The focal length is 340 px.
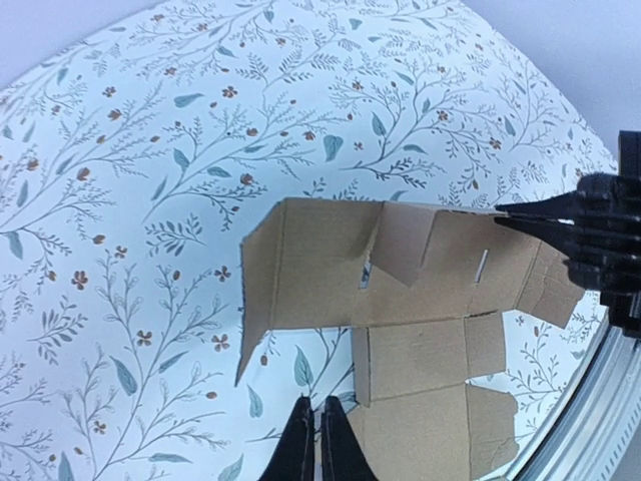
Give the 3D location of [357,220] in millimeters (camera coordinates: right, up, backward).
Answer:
(24, 9, -206)

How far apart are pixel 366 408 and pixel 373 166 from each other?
218 millimetres

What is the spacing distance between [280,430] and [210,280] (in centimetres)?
13.0

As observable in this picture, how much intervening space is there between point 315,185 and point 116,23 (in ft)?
1.232

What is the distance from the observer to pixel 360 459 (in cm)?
6.0

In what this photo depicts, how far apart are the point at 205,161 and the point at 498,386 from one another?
0.342m

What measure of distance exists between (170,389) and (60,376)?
0.102m

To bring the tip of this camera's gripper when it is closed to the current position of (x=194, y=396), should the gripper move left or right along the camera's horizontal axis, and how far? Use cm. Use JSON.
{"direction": "left", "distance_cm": 9.4}

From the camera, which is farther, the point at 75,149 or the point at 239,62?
the point at 239,62

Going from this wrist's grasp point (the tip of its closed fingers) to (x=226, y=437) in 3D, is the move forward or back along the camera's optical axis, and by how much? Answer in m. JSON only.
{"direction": "back", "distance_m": 0.022}

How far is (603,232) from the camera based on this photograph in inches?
4.98

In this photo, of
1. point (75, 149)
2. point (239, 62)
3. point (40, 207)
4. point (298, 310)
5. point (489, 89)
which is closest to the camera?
point (298, 310)

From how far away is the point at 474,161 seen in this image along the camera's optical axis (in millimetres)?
351

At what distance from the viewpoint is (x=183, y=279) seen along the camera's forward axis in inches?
10.20

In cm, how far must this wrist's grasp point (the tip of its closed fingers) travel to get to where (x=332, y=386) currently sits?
16.8

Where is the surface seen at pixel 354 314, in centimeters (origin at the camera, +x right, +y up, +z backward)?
(2.7, -5.8, -24.7)

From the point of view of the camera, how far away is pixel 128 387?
0.221 meters

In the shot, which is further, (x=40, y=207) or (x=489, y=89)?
(x=489, y=89)

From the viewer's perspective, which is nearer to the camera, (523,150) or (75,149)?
(75,149)

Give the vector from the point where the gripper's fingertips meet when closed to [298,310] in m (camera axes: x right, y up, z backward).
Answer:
(-0.013, 0.001, -0.140)

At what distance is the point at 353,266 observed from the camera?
0.729ft

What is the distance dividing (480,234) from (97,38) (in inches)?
19.78

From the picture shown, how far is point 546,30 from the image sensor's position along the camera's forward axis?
1.456ft

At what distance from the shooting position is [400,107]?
360 millimetres

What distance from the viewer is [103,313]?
0.778 feet

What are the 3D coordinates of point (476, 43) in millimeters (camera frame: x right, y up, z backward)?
(255, 308, -450)

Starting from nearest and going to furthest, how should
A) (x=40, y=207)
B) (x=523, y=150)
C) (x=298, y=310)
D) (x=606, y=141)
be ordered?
(x=298, y=310) < (x=40, y=207) < (x=523, y=150) < (x=606, y=141)
